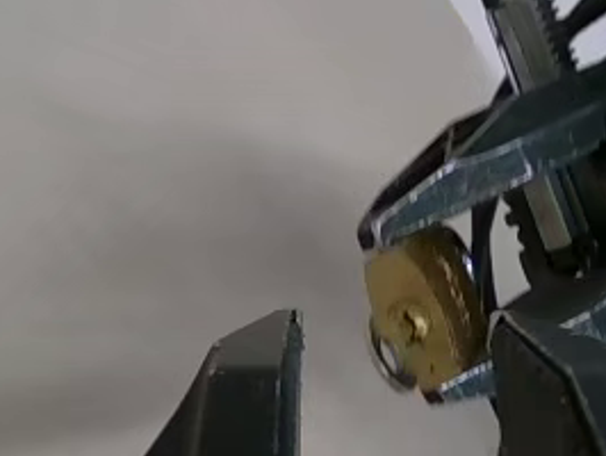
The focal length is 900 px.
Depth reading at the point at column 74, row 322? I need it in centimeters. Format: JSON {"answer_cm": 22.8}
Depth reading at the point at column 568, row 372? I need it in centimeters. Format: JSON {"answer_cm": 7.7}
Depth reading at the point at column 62, row 165? I need it in centimeters. Format: JSON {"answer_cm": 25.3}
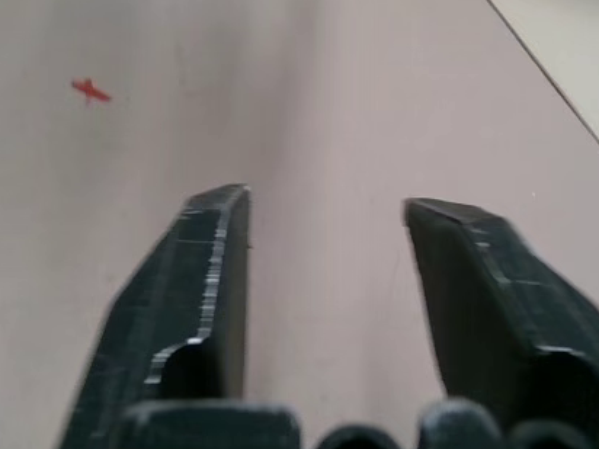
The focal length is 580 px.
Depth reading at the point at column 31, row 9? I need it in centimeters. Format: JSON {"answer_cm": 22.3}
Depth reading at the point at column 577, row 67? I need it in centimeters. Format: JSON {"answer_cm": 30.3}
Depth reading at the point at column 340, row 234? I need it in centimeters. Format: JSON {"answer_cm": 21.6}
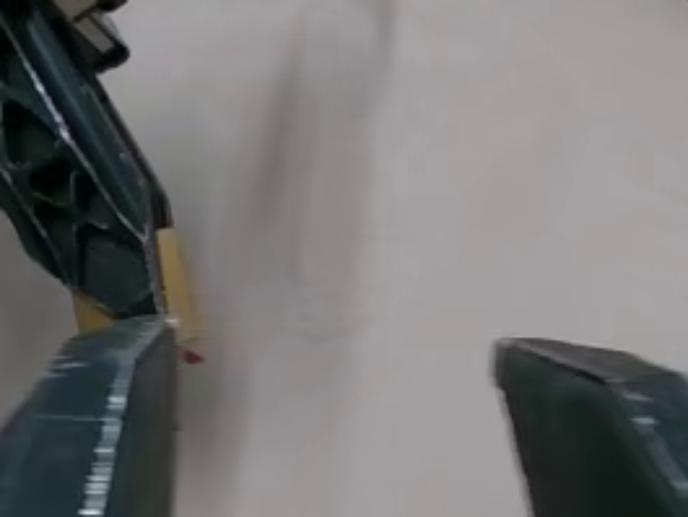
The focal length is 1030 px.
Depth reading at the point at column 634, row 224? I need it in centimeters. Format: JSON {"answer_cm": 29.9}
Depth reading at the point at column 421, row 185? I need it in centimeters. Format: JSON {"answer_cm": 29.9}
Depth reading at the point at column 369, row 216? I need it in centimeters. Format: JSON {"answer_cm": 29.0}
